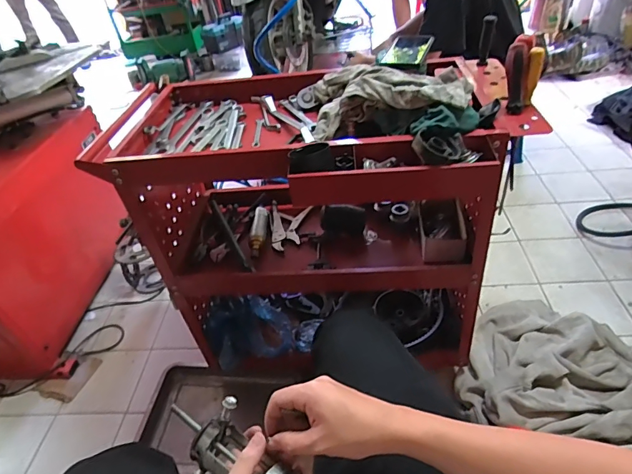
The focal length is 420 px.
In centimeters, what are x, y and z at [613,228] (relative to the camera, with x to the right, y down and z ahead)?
(97.6, -2.8, 137.4)

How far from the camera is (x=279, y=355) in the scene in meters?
1.048

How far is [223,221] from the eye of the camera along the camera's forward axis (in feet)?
3.449

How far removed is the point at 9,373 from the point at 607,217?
1.867 meters

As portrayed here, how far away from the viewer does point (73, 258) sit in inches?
55.63

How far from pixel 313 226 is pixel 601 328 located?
776 mm

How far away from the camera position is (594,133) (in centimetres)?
169.0

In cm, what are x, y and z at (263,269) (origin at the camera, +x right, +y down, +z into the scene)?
(-11.8, 7.2, 93.5)

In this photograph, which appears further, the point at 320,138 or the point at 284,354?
the point at 284,354

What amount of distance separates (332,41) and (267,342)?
5.247 ft

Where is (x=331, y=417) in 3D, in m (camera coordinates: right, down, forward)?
(0.014, 0.163, 0.378)

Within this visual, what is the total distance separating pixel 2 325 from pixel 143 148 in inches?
27.85

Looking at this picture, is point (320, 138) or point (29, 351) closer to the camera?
point (320, 138)

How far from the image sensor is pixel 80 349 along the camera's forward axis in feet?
4.105

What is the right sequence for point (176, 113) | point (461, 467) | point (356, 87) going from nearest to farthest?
1. point (461, 467)
2. point (356, 87)
3. point (176, 113)

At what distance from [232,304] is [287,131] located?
498mm

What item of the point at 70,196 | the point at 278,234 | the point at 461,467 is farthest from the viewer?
the point at 70,196

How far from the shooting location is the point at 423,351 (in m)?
1.085

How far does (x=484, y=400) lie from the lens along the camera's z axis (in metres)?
0.948

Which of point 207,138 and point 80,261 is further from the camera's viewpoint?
point 80,261

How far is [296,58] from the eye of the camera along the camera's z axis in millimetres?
1520

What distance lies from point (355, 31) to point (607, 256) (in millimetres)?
1553

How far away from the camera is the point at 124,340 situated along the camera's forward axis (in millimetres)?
1269
